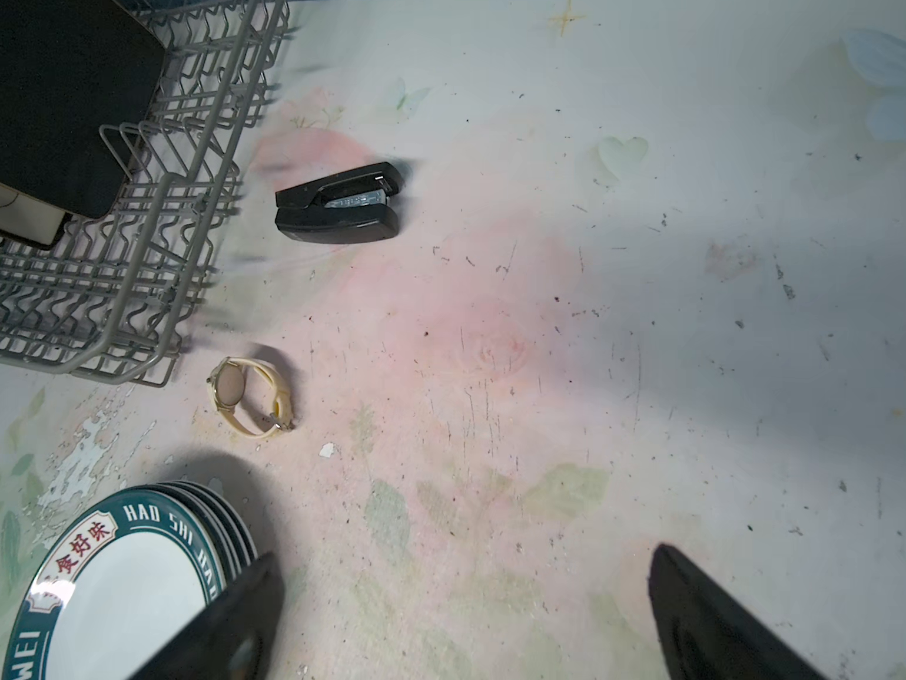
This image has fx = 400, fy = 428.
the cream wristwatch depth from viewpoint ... 31 cm.
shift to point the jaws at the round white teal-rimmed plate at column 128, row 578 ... Left 24 cm, then down 19 cm.
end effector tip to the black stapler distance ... 28 cm.
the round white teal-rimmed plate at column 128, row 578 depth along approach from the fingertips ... 12 cm.
